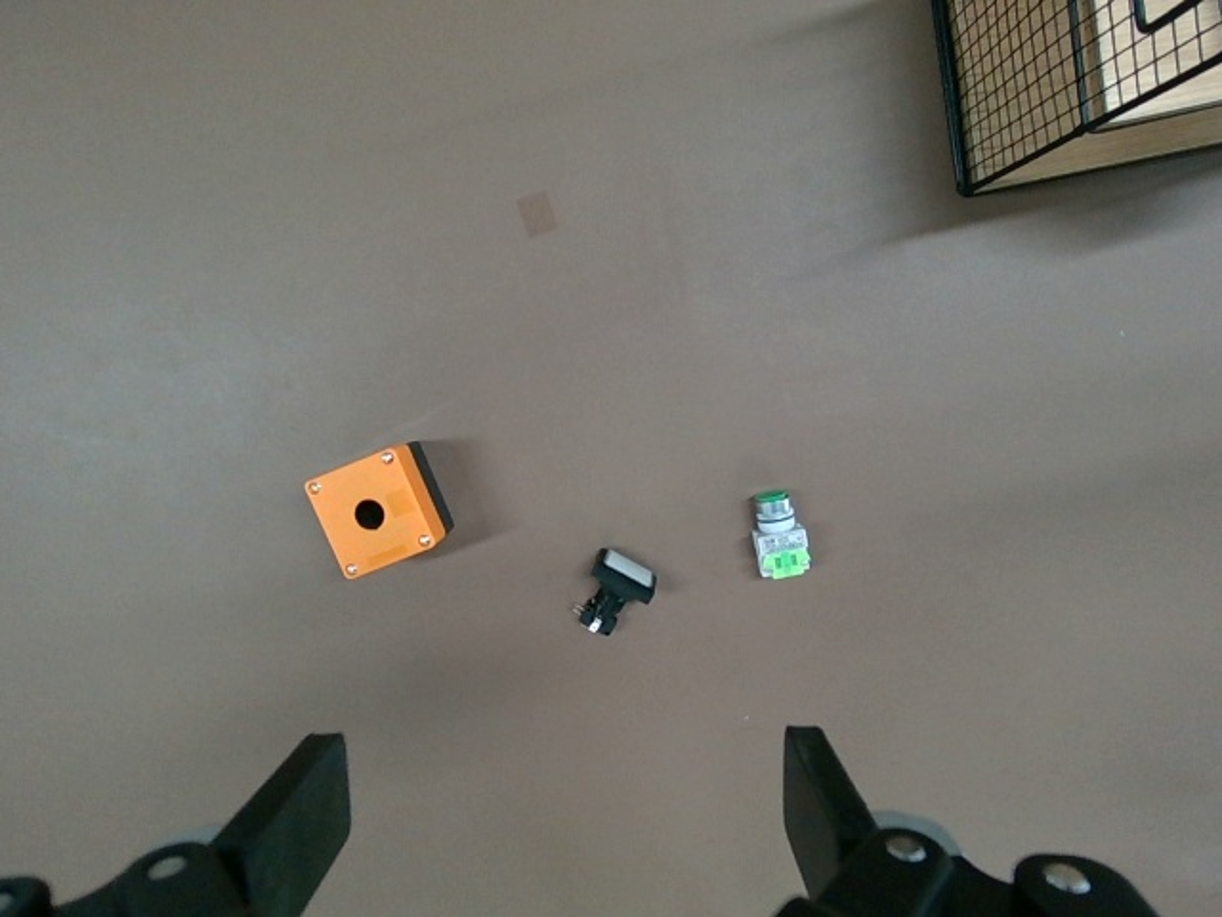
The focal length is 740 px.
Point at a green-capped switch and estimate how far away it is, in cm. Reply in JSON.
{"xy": [776, 537], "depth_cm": 56.2}
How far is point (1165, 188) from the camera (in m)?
0.549
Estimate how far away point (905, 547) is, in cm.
58.7
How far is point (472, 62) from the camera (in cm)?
54.0
